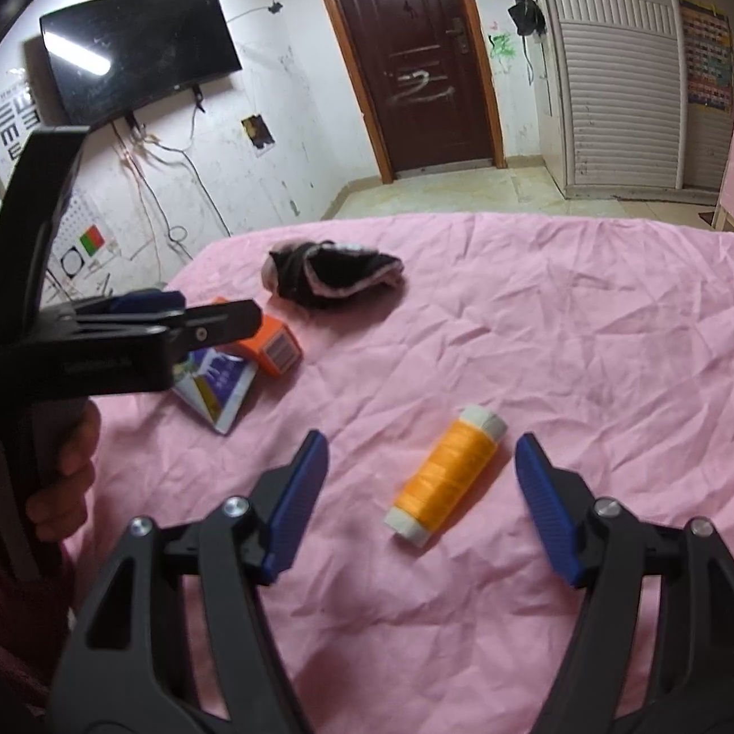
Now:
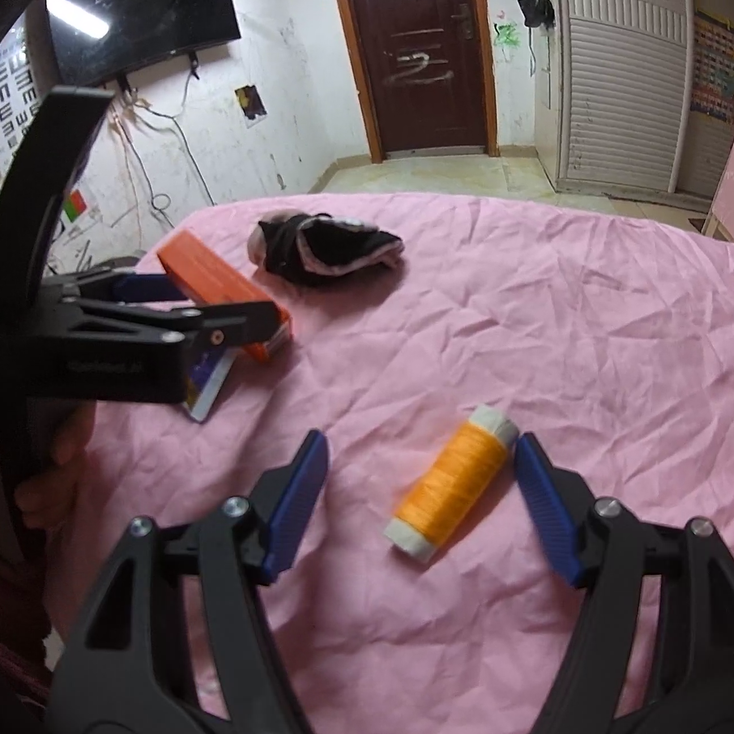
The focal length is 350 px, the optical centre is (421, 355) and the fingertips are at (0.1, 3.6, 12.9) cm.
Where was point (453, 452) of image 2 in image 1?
[445, 446]
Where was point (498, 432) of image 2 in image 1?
[485, 427]
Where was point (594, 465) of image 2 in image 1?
[581, 454]
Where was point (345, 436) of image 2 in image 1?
[353, 440]
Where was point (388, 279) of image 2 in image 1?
[390, 297]
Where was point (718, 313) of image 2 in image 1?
[707, 302]
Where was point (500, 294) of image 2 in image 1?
[492, 303]
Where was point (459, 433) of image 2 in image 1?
[451, 430]
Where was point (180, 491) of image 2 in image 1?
[205, 495]
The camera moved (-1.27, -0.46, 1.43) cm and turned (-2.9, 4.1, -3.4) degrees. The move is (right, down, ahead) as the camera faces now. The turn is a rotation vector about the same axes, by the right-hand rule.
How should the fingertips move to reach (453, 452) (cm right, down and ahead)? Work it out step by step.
In image 1: (445, 446)
Lens distortion: small
With the camera's turn undone = (445, 446) rotated by (2.9, -4.1, 3.4) degrees = (415, 428)
Parallax in x = 415 - 453 = -38 px
Pixels from centre = 415 - 421 = -6 px
Depth = (focal length * move right - pixels from centre * move ahead) / parallax = (350 * (-1.27) - (-6) * 1.43) / (-38) = (-444.5 - (-8.58)) / (-38) = -435.92 / (-38) = 11.5 cm
Right of the camera ~ 1.1 cm
Down from the camera ~ 3.3 cm
From the fingertips = (right, down, depth) - fingertips = (1.1, 3.3, 11.5) - (0.1, 3.6, 12.9) = (1.0, -0.3, -1.4) cm
Between the fingers? yes
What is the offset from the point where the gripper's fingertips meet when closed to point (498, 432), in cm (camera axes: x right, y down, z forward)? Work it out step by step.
In image 1: (485, 427)
Lens distortion: small
With the camera's turn undone = (485, 427) rotated by (2.9, -4.1, 3.4) degrees = (455, 411)
Parallax in x = 455 - 498 = -43 px
Pixels from centre = 455 - 421 = 34 px
Depth = (focal length * move right - pixels from centre * move ahead) / parallax = (350 * (-1.27) - 34 * 1.43) / (-43) = (-444.5 - 48.62) / (-43) = -493.12 / (-43) = 11.5 cm
Right of the camera = (x - centre x) * depth / focal length = (498 - 421) * 11.5 / 350 = 2.5 cm
Down from the camera = (y - centre y) * depth / focal length = (432 - 355) * 11.5 / 350 = 2.5 cm
From the fingertips = (right, down, depth) - fingertips = (2.5, 2.5, 11.5) - (0.1, 3.6, 12.9) = (2.4, -1.1, -1.4) cm
Between the fingers? maybe
